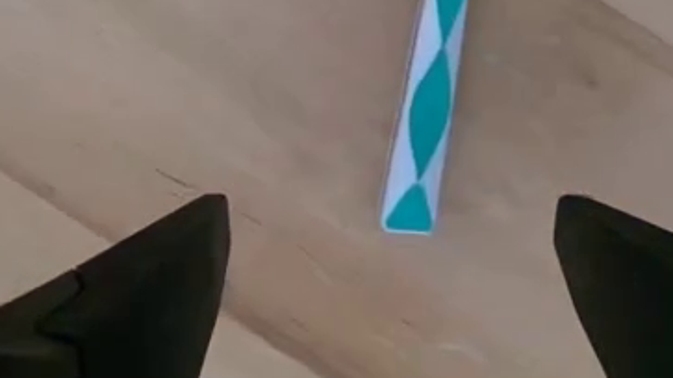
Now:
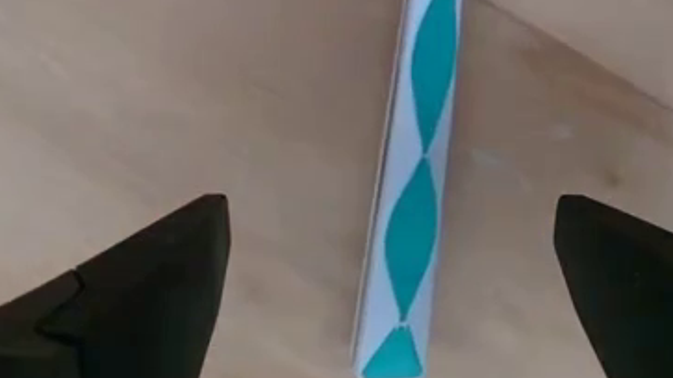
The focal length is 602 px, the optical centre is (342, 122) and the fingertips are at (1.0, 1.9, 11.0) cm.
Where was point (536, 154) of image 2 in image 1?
[531, 56]
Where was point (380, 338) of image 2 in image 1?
[400, 194]
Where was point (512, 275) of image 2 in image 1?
[510, 163]
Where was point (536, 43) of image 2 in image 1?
out of view
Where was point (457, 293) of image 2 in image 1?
[463, 172]
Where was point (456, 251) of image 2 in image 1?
[465, 136]
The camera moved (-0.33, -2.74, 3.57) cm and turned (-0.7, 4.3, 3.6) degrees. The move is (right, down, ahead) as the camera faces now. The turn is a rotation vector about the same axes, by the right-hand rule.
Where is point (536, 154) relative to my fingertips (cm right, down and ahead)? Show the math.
In image 1: (531, 56)
Lens distortion: small
With the camera's turn undone = (531, 56) rotated by (0.7, -4.3, -3.6) degrees = (478, 40)
Parallax in y = 40 − 154 = -114 px
Pixels from centre = 40 − 122 = -82 px
Depth = (focal length × move down − pixels from centre × move ahead) ÷ parallax = (602 × (-2.74) − (-82) × 3.57) ÷ (-114) = (-1649.48 − (-292.74)) ÷ (-114) = -1356.74 ÷ (-114) = 11.9 cm
Right of the camera = (x − centre x) × depth ÷ focal length = (536 − 342) × 11.9 ÷ 602 = 3.8 cm
Down from the camera = (y − centre y) × depth ÷ focal length = (154 − 122) × 11.9 ÷ 602 = 0.6 cm
Offset = (right, down, depth) − fingertips = (3.8, 0.6, 11.9) − (1.0, 1.9, 11.0) = (2.8, -1.3, 0.9) cm
Between the fingers? maybe
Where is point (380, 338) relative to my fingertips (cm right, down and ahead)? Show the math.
In image 1: (400, 194)
Lens distortion: small
With the camera's turn undone = (400, 194) rotated by (0.7, -4.3, -3.6) degrees = (359, 184)
Parallax in y = 184 − 338 = -154 px
Pixels from centre = 184 − 122 = 62 px
Depth = (focal length × move down − pixels from centre × move ahead) ÷ parallax = (602 × (-2.74) − 62 × 3.57) ÷ (-154) = (-1649.48 − 221.34) ÷ (-154) = -1870.82 ÷ (-154) = 12.1 cm
Right of the camera = (x − centre x) × depth ÷ focal length = (380 − 342) × 12.1 ÷ 602 = 0.8 cm
Down from the camera = (y − centre y) × depth ÷ focal length = (338 − 122) × 12.1 ÷ 602 = 4.3 cm
Offset = (right, down, depth) − fingertips = (0.8, 4.3, 12.1) − (1.0, 1.9, 11.0) = (-0.2, 2.4, 1.1) cm
Between the fingers? no
